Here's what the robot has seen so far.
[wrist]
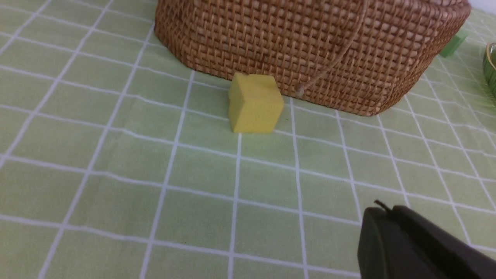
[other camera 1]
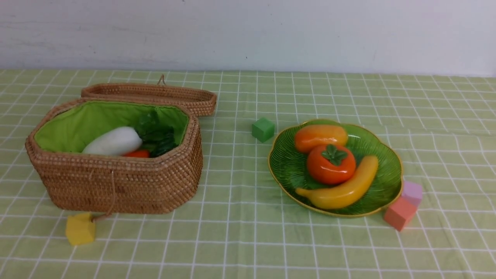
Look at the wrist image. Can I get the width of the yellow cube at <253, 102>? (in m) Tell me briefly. The yellow cube at <253, 102> measures 0.045 metres across.
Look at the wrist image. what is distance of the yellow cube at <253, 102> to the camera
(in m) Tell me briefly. The yellow cube at <253, 102> lies at roughly 0.264 metres from the camera.
